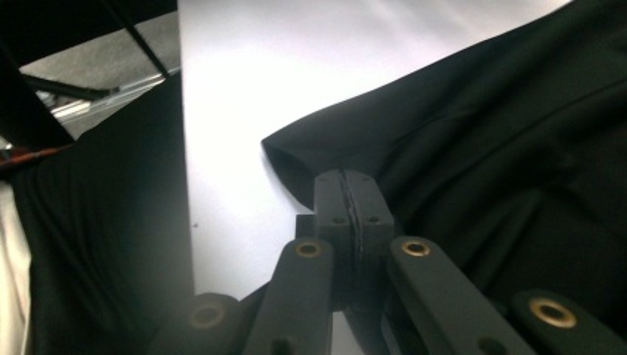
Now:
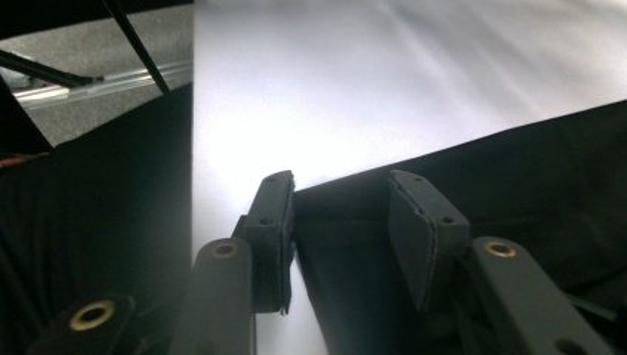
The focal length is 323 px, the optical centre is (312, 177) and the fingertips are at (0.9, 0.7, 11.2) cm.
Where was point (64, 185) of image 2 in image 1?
[90, 165]
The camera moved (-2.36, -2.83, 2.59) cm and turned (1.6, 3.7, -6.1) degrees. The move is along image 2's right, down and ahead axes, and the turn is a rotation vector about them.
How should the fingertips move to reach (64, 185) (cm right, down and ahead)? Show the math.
Match in image 1: (90, 165)
Lens distortion: small
With the camera's turn undone = (90, 165) rotated by (-1.6, -3.7, 6.1) degrees = (60, 148)
Disparity in y = 148 - 185 = -37 px
Pixels from centre = 148 - 177 = -29 px
Depth = (focal length * move down - pixels from centre * move ahead) / disparity = (323 * (-2.83) - (-29) * 2.59) / (-37) = (-914.09 - (-75.11)) / (-37) = -838.98 / (-37) = 22.7 cm
Right of the camera ~ -17.7 cm
Down from the camera ~ 0.6 cm
Offset = (right, down, depth) - fingertips = (-17.7, 0.6, 22.7) - (0.9, 0.7, 11.2) = (-18.6, -0.1, 11.5) cm
Between the fingers? no
